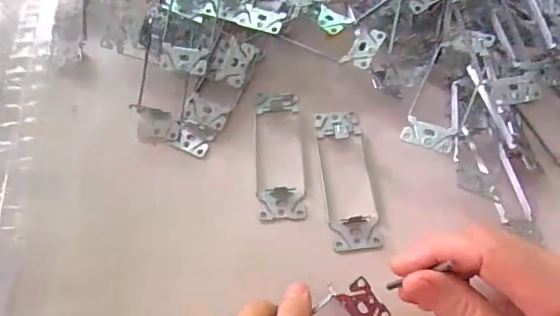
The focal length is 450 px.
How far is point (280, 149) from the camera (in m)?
0.326
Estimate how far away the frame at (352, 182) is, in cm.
31.4
